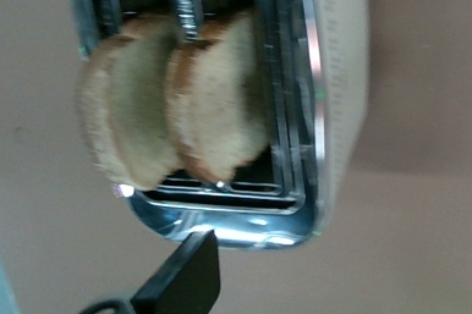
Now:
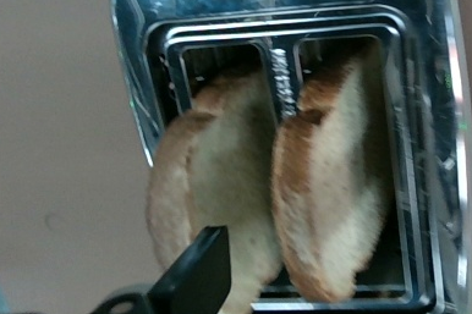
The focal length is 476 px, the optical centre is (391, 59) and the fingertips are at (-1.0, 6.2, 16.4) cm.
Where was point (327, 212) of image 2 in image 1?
[210, 114]
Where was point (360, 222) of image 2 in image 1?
[244, 132]
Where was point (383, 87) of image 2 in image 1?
[261, 30]
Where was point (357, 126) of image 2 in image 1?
[248, 59]
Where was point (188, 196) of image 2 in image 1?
[107, 91]
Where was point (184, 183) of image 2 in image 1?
[103, 82]
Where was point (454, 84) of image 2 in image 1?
[308, 32]
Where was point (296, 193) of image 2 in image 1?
[180, 94]
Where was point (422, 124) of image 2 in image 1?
[286, 59]
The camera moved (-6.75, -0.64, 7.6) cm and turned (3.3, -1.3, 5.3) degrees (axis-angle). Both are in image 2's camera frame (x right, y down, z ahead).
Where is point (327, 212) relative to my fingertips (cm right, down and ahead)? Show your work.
Same point in image 1: (210, 114)
Lens distortion: small
With the camera's turn undone = (210, 114) rotated by (-3.3, 1.3, -5.3) degrees = (228, 157)
Parallax in x = 228 - 327 = -99 px
Pixels from centre = 228 - 391 = -163 px
Depth = (focal length * move right - pixels from centre * move ahead) / parallax = (476 * (-6.75) - (-163) * 7.6) / (-99) = (-3213 - (-1238.8)) / (-99) = -1974.2 / (-99) = 19.9 cm
Right of the camera = (x - centre x) * depth / focal length = (327 - 391) * 19.9 / 476 = -2.7 cm
Down from the camera = (y - centre y) * depth / focal length = (212 - 59) * 19.9 / 476 = 6.4 cm
From the fingertips = (right, down, depth) - fingertips = (-2.7, 6.4, 19.9) - (-1.0, 6.2, 16.4) = (-1.7, 0.2, 3.5) cm
Between the fingers? no
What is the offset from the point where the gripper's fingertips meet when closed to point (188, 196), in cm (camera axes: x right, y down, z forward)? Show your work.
Same point in image 1: (107, 91)
Lens distortion: small
With the camera's turn undone = (107, 91) rotated by (-3.3, 1.3, -5.3) degrees = (125, 144)
Parallax in x = 125 - 188 = -63 px
Pixels from centre = 125 - 391 = -266 px
Depth = (focal length * move right - pixels from centre * move ahead) / parallax = (476 * (-6.75) - (-266) * 7.6) / (-63) = (-3213 - (-2021.6)) / (-63) = -1191.4 / (-63) = 18.9 cm
Right of the camera = (x - centre x) * depth / focal length = (188 - 391) * 18.9 / 476 = -8.1 cm
Down from the camera = (y - centre y) * depth / focal length = (196 - 59) * 18.9 / 476 = 5.4 cm
From the fingertips = (right, down, depth) - fingertips = (-8.1, 5.4, 18.9) - (-1.0, 6.2, 16.4) = (-7.1, -0.8, 2.5) cm
Between the fingers? no
